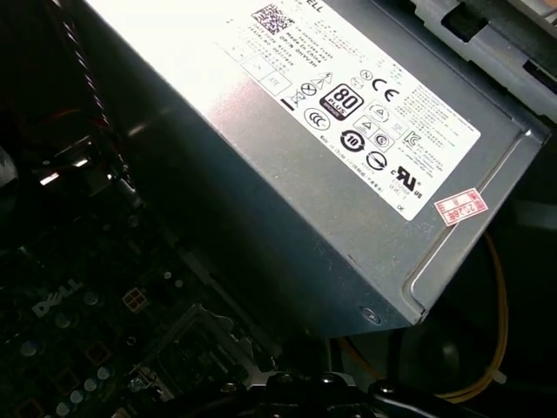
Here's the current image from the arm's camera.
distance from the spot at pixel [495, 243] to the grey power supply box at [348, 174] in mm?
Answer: 123 millimeters.
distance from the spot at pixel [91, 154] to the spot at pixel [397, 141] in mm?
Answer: 168 millimeters.
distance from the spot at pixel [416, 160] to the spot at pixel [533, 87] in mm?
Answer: 47 millimeters.
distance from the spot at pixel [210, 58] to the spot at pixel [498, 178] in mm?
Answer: 88 millimeters.
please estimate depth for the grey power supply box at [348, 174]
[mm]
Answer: 88 millimeters.
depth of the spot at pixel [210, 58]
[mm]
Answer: 94 millimeters.
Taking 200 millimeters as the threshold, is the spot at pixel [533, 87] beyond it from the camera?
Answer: No.
